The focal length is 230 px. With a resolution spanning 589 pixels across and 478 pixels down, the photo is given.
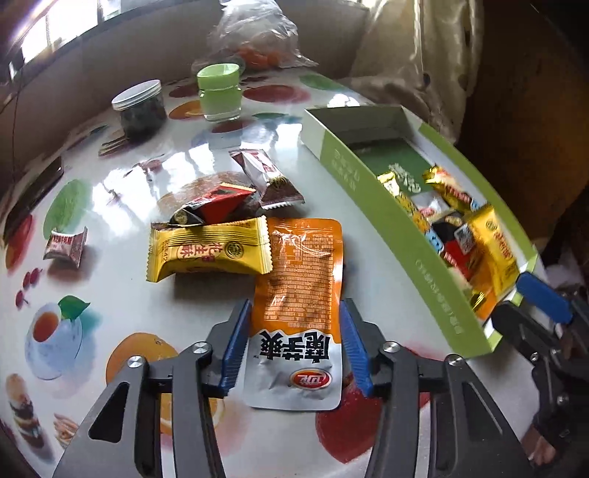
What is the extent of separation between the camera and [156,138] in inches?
8.41

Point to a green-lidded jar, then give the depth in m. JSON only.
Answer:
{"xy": [219, 92], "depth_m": 0.204}

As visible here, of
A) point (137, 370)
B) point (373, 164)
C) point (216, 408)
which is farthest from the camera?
point (373, 164)

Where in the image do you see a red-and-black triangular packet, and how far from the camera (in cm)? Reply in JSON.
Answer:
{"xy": [214, 206], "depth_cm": 14.0}

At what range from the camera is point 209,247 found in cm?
12.4

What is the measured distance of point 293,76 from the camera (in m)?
0.337

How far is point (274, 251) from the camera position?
14.0 cm

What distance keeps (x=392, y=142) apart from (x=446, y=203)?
0.328 feet

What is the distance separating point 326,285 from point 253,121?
0.209 meters

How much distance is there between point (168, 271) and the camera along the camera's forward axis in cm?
12.2

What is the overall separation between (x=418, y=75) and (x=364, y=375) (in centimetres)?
70.3

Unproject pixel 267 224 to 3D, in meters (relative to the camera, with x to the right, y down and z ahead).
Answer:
(-0.017, -0.015, 0.149)

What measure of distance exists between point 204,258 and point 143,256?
0.195 feet

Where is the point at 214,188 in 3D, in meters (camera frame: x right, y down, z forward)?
(-0.065, -0.048, 0.174)

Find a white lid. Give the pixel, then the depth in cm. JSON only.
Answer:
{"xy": [136, 93], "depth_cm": 17.6}

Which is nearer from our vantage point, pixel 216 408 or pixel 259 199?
pixel 216 408

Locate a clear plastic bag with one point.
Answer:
(254, 37)

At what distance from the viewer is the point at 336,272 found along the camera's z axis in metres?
0.135

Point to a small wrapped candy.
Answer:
(66, 245)

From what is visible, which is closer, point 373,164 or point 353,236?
point 353,236

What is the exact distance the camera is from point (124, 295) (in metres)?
0.121

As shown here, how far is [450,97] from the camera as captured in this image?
1.288 ft

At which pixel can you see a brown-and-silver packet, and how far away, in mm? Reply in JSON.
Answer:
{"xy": [269, 177], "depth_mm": 157}
